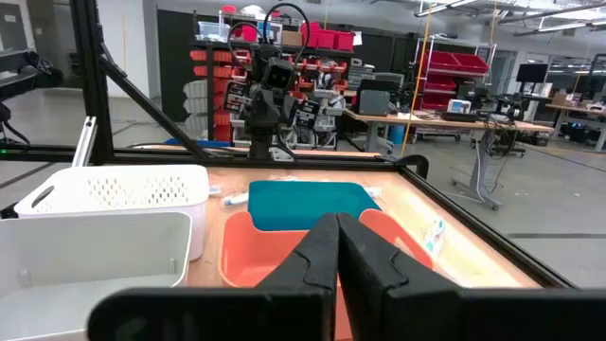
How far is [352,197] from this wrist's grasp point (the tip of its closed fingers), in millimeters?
417

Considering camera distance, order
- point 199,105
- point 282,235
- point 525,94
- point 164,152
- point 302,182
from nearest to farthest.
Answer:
1. point 282,235
2. point 302,182
3. point 164,152
4. point 199,105
5. point 525,94

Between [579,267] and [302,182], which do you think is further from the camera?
[579,267]

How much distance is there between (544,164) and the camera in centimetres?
451.2

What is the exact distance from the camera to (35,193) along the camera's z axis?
353 mm

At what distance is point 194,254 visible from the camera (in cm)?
38.6

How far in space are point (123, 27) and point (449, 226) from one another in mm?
5562

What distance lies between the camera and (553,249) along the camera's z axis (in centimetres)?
220.7

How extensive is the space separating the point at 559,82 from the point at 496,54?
111.6 centimetres

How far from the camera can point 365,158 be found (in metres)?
0.859

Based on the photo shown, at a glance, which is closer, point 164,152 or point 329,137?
point 164,152

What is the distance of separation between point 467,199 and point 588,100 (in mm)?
3662

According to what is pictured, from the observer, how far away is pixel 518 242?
2270 millimetres

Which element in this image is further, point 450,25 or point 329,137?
point 450,25

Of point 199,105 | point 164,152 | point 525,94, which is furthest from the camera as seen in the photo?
point 525,94

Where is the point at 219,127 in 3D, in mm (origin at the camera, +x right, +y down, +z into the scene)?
(-767, -413, 2783)

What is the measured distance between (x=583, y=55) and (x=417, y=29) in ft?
8.640

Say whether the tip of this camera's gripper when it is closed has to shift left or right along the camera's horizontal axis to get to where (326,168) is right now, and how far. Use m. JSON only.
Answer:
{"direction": "right", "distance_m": 0.046}

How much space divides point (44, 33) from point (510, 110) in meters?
6.034

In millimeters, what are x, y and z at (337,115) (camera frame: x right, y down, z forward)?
(263, -454, 2412)

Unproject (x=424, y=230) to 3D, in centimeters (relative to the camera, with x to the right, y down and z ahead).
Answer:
(20.4, 9.8, 51.9)

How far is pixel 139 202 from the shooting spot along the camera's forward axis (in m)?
0.473

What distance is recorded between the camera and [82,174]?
17.25 inches

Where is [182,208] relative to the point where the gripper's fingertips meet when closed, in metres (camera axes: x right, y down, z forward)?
(-0.151, 0.023, 0.244)

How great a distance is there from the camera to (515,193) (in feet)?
10.590

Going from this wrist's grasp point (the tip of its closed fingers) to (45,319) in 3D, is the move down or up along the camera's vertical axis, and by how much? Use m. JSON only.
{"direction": "down", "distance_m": 0.121}

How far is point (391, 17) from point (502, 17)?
5.474 ft
